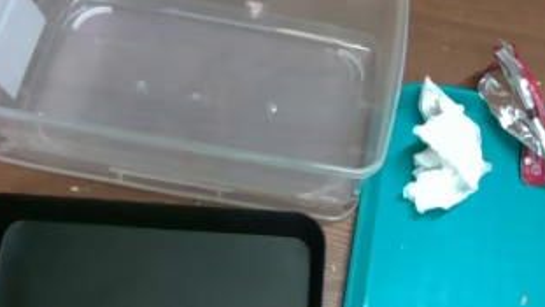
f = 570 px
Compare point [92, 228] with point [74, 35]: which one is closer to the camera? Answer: Point [92, 228].
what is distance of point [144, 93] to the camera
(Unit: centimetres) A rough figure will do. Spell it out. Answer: Fifty-three centimetres.
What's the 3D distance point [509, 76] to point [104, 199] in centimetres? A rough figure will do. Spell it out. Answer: Thirty-six centimetres.
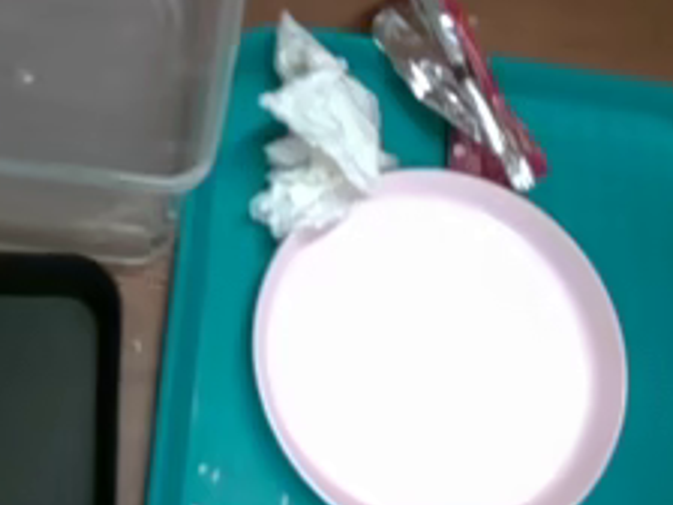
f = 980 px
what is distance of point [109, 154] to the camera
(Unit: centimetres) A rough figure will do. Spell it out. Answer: Forty-nine centimetres.
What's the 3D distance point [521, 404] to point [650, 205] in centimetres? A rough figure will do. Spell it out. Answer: Fourteen centimetres.
